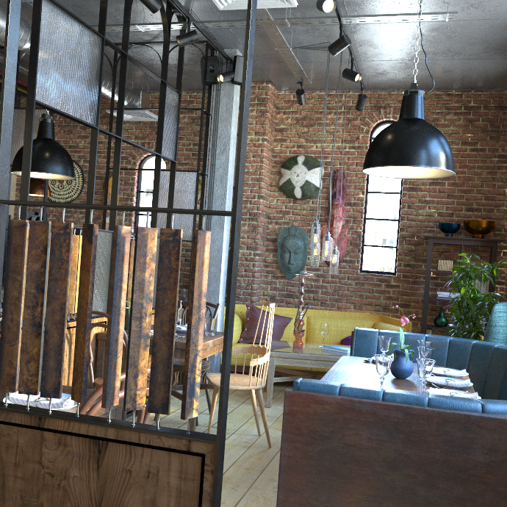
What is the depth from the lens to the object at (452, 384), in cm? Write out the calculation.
Edge pixels: (426, 381), (472, 384)
Real span across the line of sight ≈ 26.6 cm
Span in pixels = √((472 - 426)² + (384 - 381)²) = 46 px
Focal length ≈ 650 px
Distance = focal length × real span / span in pixels = 650 × 26.6 / 46 = 375.9 cm
